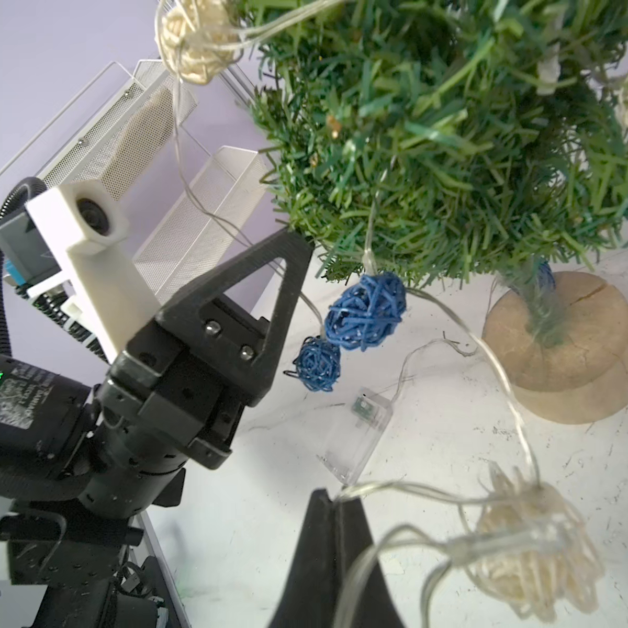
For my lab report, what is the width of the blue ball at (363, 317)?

2.6 cm

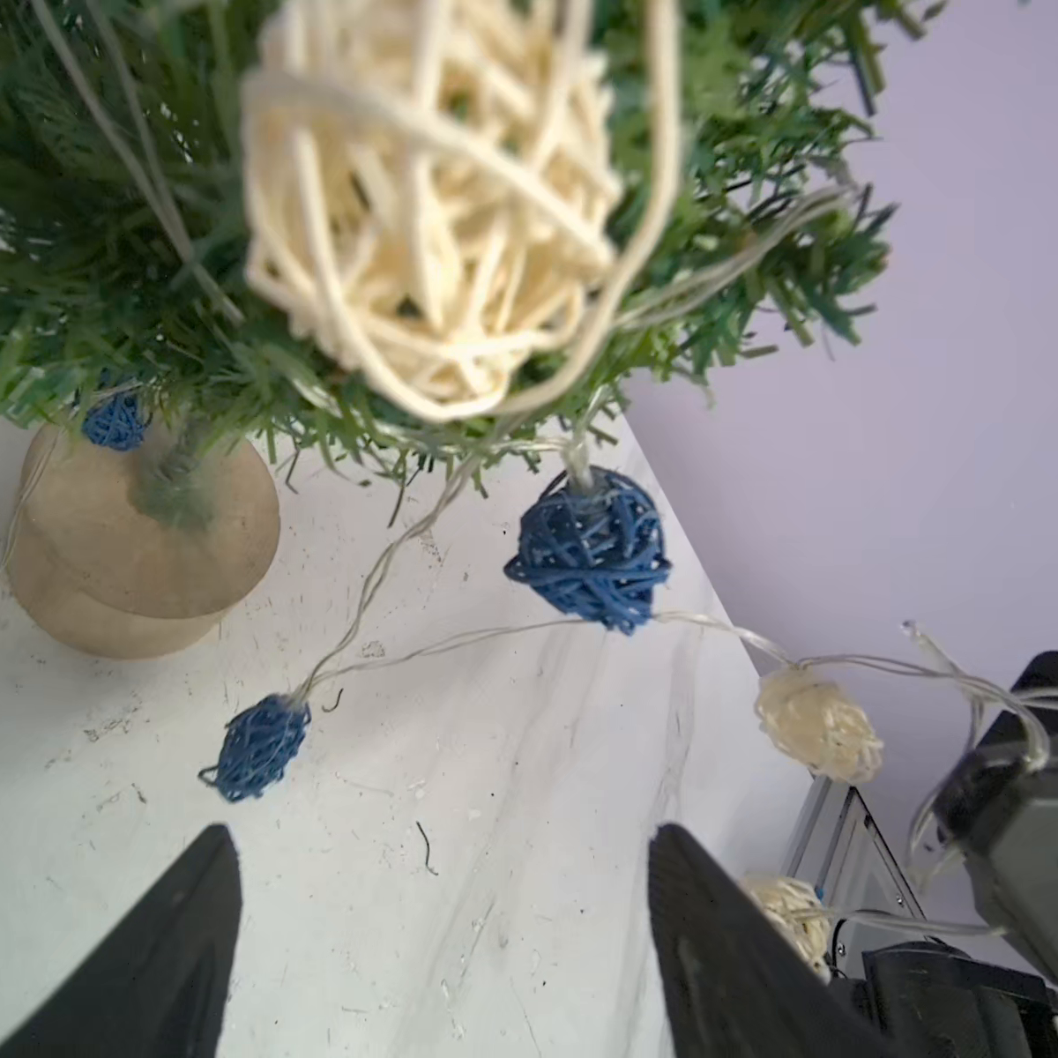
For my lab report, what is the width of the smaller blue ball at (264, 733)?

2.3 cm

